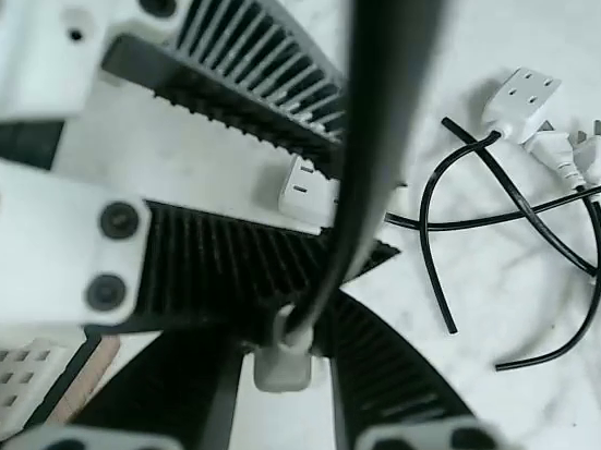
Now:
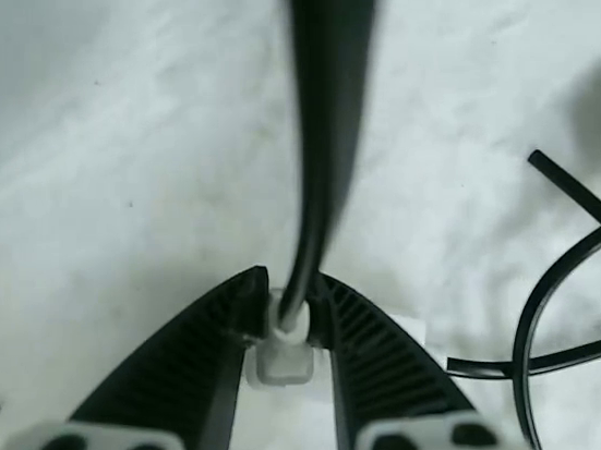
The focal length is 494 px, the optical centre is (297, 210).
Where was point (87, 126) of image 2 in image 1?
hidden
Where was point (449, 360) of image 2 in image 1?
[386, 219]
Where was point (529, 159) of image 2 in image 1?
[442, 121]
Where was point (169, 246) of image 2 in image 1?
hidden
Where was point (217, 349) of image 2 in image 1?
on the gripper
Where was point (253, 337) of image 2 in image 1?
on the gripper
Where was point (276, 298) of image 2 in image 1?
on the gripper
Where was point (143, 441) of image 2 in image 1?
on the gripper
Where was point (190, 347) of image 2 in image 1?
on the gripper
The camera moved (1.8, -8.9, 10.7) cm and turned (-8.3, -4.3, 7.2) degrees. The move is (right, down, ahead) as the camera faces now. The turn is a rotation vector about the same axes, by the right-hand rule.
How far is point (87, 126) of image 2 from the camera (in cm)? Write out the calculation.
Match in image 1: hidden, so can't triangulate
Depth ≈ 18.6 cm
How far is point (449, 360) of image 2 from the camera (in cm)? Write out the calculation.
Match in image 1: (386, 219)
Lens distortion: small
Corrected for the turn = (386, 219) rotated by (8.3, 4.3, -7.2) degrees = (422, 133)
Parallax in y = 133 − 360 = -227 px
Pixels from centre = 133 − 210 = -77 px
Depth = (focal length × move down − pixels from centre × move ahead) / parallax = (494 × (-8.9) − (-77) × 10.7) / (-227) = (-4396.6 − (-823.9)) / (-227) = -3572.7 / (-227) = 15.7 cm
